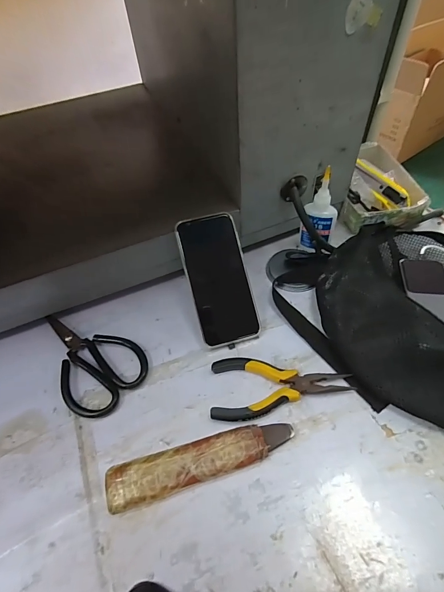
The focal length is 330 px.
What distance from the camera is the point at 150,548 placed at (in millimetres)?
300

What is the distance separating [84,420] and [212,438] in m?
0.151

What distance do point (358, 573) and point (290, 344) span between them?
0.222 metres

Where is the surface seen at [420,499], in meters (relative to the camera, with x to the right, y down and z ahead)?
(0.184, 0.189, 0.307)

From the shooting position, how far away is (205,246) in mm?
419

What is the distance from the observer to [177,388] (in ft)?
1.287

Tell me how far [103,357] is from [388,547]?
1.153ft

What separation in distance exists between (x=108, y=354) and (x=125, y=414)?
3.28 inches

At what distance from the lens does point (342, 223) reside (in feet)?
1.777

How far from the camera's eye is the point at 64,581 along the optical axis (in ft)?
0.949

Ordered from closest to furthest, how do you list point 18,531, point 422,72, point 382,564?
point 382,564 → point 18,531 → point 422,72

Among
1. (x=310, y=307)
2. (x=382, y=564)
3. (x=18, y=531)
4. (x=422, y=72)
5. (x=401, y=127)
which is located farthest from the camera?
(x=401, y=127)

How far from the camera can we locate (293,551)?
291 millimetres

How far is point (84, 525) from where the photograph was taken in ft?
1.030

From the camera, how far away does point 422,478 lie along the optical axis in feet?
1.039

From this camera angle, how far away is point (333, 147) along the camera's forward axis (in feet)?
1.429

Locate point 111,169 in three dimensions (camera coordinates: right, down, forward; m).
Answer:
(-0.192, -0.219, 0.574)

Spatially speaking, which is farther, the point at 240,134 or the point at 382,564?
the point at 240,134

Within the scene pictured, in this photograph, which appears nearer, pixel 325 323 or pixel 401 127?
pixel 325 323

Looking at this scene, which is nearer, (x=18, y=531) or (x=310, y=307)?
(x=18, y=531)

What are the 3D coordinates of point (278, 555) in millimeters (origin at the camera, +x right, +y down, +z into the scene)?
(49, 228, 291)

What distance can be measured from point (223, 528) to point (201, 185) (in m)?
0.435

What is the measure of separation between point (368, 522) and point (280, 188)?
0.383 m
